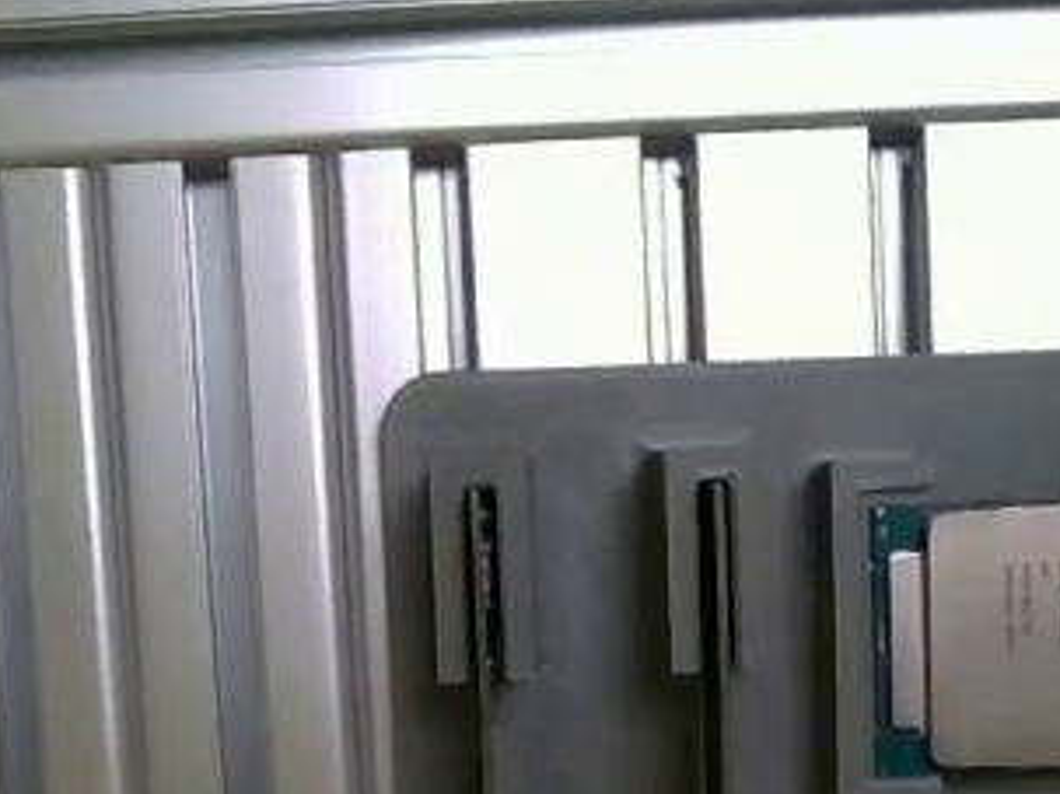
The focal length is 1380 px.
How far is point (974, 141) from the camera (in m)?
0.240
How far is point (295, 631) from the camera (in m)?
0.241
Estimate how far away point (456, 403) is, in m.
0.235
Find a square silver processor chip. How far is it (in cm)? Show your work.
Pixel: (1044, 589)
Endpoints: (1042, 508), (1042, 764)
Size in pixels = 764 − 508 = 256 px
Real size ≈ 4.2 cm
Distance from the camera = focal length × real size ÷ size in pixels = 1380 × 4.2 ÷ 256 = 22.6 cm
